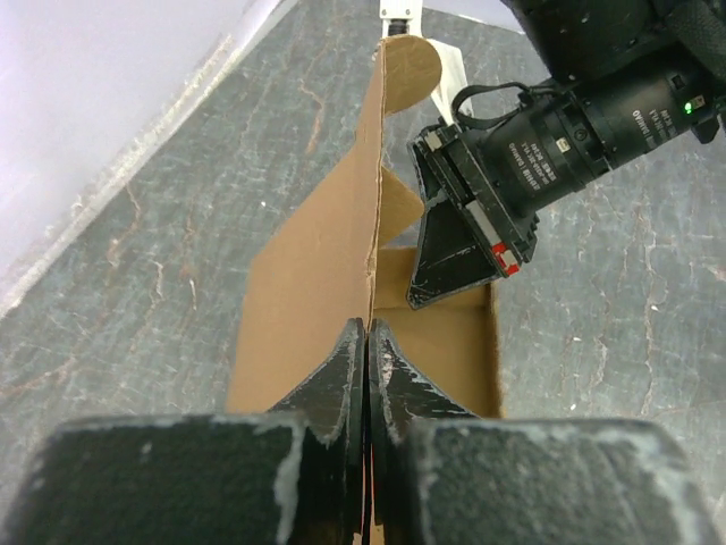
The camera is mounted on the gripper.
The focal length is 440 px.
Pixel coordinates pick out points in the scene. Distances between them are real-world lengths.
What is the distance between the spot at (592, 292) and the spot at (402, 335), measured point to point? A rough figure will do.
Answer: 18 centimeters
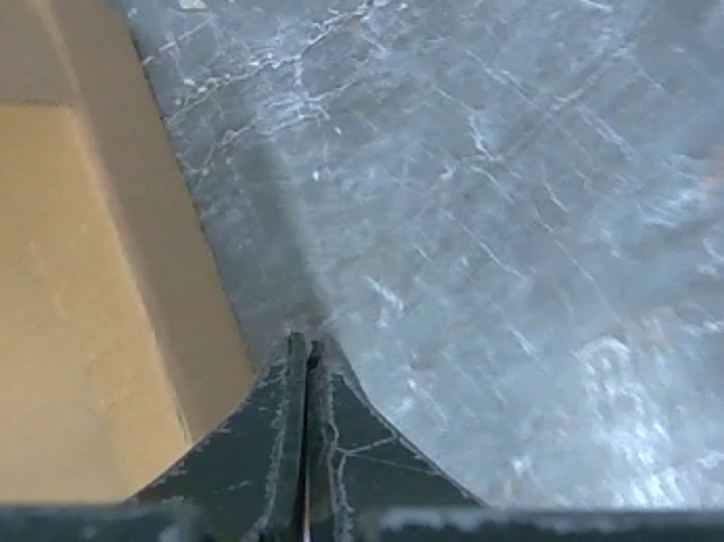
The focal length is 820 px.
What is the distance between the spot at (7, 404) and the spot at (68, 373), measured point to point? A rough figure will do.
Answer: 3 centimeters
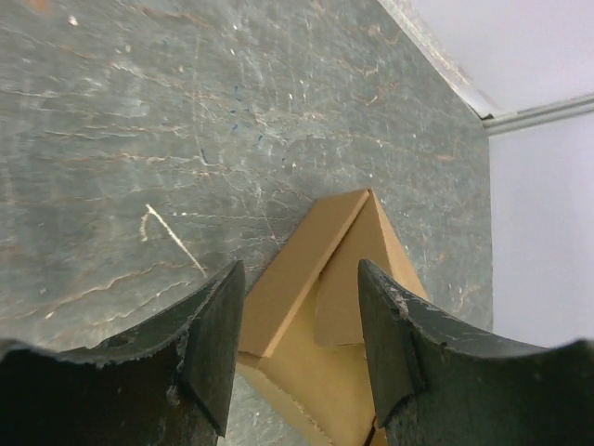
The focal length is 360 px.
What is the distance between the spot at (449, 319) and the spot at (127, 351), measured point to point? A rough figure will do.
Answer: 7 centimeters
